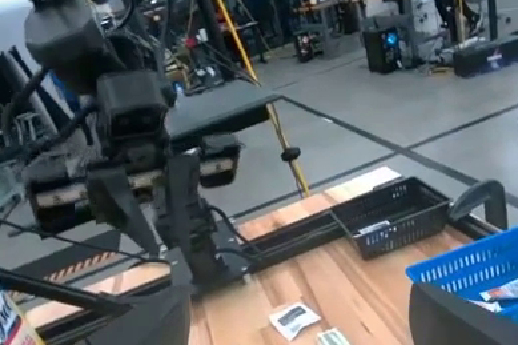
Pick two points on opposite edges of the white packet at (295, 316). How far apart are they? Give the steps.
True span ≈ 5.0 cm
Endpoints: (278, 329), (308, 308)
Span in the image = sqrt((308 - 278)^2 + (329 - 308)^2) = 37 px
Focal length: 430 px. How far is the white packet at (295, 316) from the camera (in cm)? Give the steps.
Depth = focal length * true span / span in the image = 430 * 5.0 / 37 = 58.1 cm
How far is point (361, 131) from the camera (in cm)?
356.1
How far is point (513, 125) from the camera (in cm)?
280.6
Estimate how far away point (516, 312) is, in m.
0.406
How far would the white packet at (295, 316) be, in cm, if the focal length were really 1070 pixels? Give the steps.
Depth = focal length * true span / span in the image = 1070 * 5.0 / 37 = 144.6 cm
